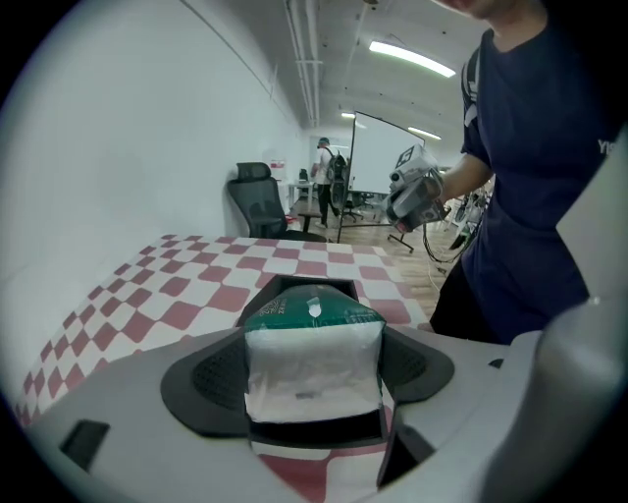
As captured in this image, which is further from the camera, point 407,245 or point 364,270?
point 407,245

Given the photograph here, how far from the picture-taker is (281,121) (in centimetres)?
169.9

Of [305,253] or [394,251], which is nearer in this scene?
[305,253]

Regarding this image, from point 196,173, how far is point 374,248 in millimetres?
985

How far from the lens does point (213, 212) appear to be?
0.862 meters

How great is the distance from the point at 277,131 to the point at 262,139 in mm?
553

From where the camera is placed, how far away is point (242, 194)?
3.225ft

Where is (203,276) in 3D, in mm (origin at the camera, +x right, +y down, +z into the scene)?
(-281, 65, 327)

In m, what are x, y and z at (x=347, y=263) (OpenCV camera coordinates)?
(0.103, 0.038, 0.430)

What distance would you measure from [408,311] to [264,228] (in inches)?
32.47

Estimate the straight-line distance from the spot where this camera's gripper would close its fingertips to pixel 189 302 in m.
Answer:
0.310

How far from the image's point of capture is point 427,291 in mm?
1294

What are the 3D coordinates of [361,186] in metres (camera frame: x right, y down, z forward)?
(0.497, -0.667, 1.405)

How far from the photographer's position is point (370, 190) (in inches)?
56.61

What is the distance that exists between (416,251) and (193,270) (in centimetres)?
251.8

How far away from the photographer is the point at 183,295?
0.265m

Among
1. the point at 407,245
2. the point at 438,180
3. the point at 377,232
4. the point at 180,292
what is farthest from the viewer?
the point at 377,232

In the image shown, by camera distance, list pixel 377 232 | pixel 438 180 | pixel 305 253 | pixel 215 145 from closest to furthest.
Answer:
pixel 438 180 → pixel 305 253 → pixel 215 145 → pixel 377 232

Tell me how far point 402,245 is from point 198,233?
2535 mm

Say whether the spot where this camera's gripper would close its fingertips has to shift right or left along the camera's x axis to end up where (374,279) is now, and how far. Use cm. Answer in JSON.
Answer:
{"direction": "right", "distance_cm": 15.4}

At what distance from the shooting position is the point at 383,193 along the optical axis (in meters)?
1.476

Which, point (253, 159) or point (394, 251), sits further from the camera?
point (394, 251)

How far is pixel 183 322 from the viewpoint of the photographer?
8.22 inches

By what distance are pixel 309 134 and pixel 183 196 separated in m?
3.662

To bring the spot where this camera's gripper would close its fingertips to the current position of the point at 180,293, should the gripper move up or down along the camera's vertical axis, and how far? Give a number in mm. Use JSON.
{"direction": "down", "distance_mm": 44}

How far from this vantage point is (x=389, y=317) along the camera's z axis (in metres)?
0.265

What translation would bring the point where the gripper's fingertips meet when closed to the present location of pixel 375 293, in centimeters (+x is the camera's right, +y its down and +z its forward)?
(13.9, 4.6, 21.6)
